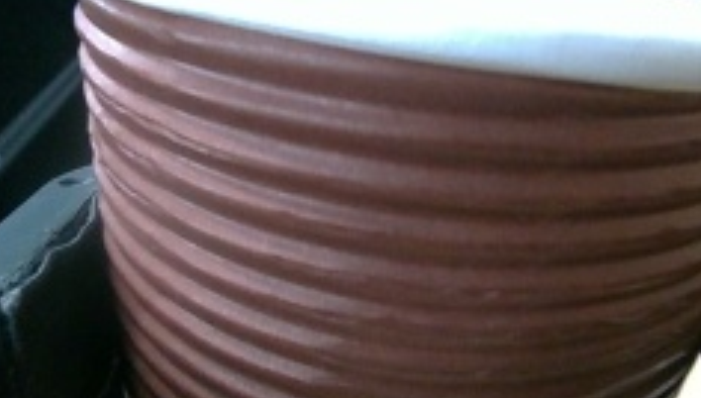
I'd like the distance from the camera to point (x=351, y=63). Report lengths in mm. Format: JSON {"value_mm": 43}
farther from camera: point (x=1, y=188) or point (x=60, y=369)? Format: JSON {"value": "point (x=1, y=188)"}
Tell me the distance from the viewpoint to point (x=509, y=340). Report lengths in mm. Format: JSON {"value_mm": 55}
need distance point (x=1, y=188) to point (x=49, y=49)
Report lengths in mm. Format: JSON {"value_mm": 297}
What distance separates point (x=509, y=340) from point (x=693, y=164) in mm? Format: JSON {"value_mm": 21}
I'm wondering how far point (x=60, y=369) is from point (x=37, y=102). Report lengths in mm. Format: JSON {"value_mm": 1256}
